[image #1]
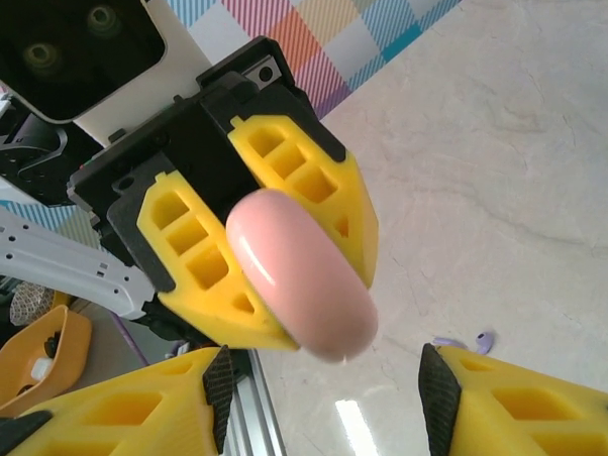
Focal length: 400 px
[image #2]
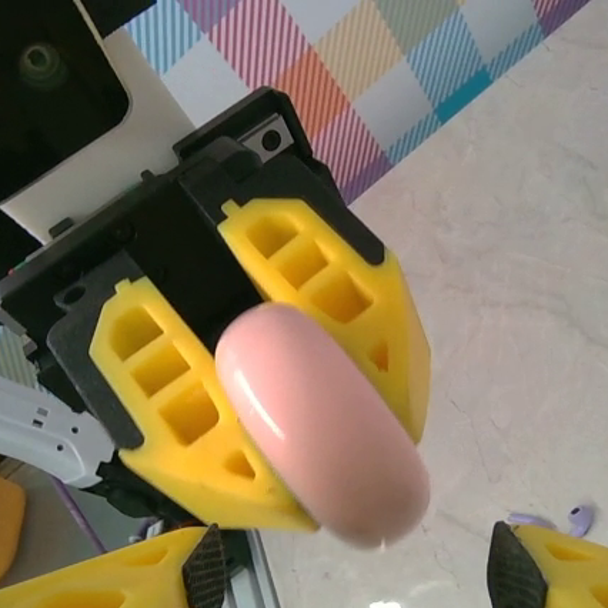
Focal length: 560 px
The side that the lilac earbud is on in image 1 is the right.
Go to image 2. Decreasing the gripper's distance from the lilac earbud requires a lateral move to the right.
